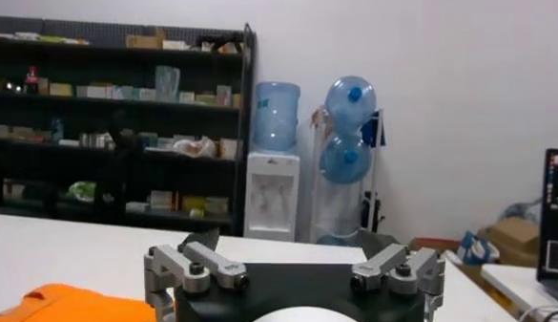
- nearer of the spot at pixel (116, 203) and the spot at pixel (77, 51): the spot at pixel (116, 203)
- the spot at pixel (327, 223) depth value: 217 cm
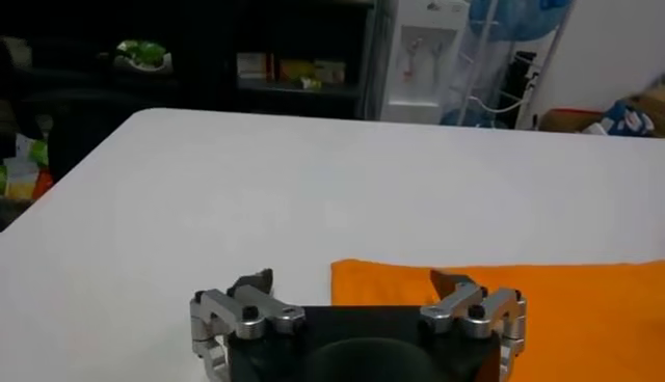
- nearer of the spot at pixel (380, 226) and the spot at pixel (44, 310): the spot at pixel (44, 310)
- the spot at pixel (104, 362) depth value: 18 cm
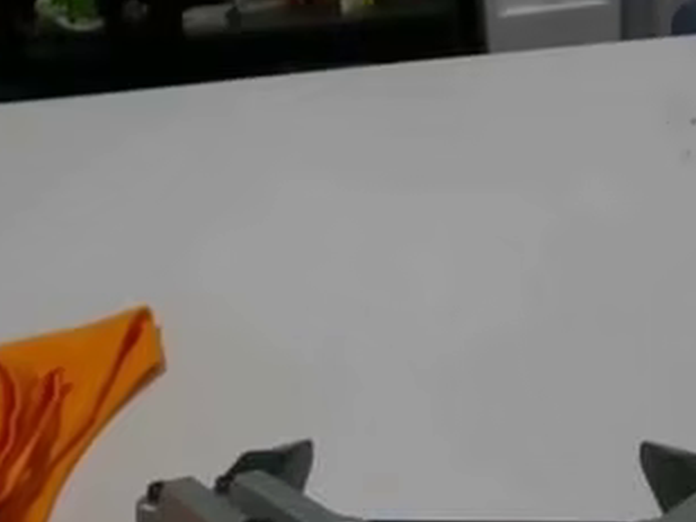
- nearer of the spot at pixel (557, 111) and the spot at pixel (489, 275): the spot at pixel (489, 275)
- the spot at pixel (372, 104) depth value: 61 cm
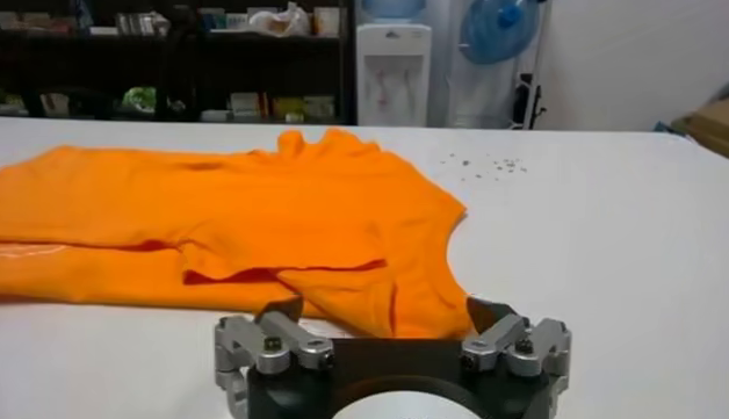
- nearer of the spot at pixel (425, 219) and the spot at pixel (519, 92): the spot at pixel (425, 219)
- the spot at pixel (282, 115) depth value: 192 cm
